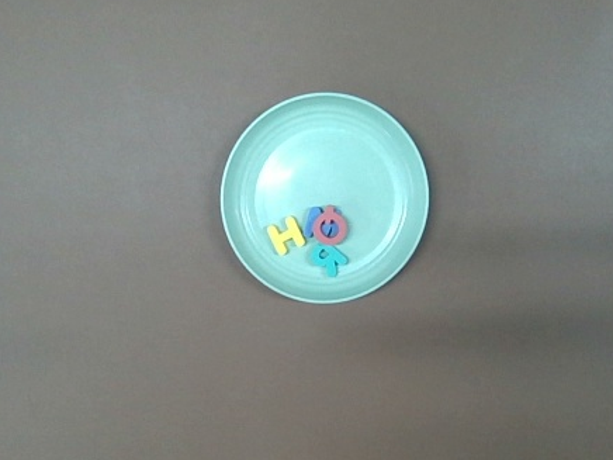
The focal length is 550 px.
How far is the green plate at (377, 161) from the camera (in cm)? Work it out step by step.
Actual size ≈ 20.1 cm
Opposite edges: (324, 93), (324, 303)
Size in the image = 303 - 93 = 210 px
Depth = focal length · actual size / size in the image = 550 · 20.1 / 210 = 52.6 cm
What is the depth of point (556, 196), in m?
0.535
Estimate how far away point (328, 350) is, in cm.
57.7
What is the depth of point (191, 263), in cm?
56.8
